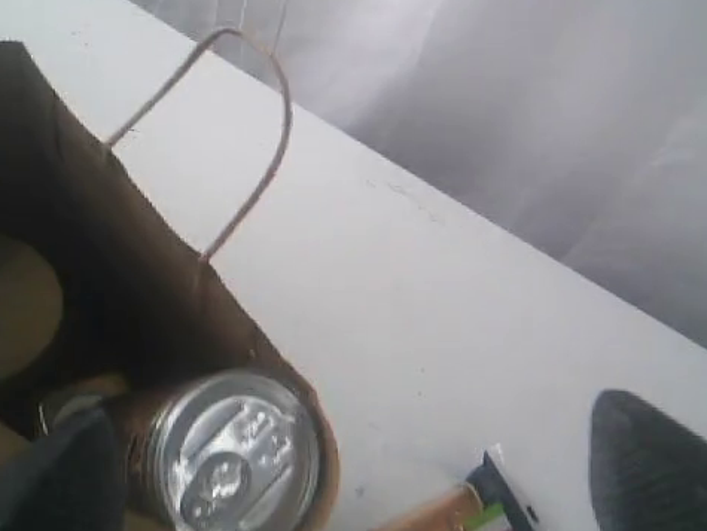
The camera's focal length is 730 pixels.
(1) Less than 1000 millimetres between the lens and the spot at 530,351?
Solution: Yes
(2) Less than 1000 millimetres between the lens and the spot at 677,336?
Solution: Yes
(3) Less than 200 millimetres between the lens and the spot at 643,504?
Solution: Yes
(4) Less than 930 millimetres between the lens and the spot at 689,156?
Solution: Yes
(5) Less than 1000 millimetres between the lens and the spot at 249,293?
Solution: Yes
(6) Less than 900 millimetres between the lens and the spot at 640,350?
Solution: Yes
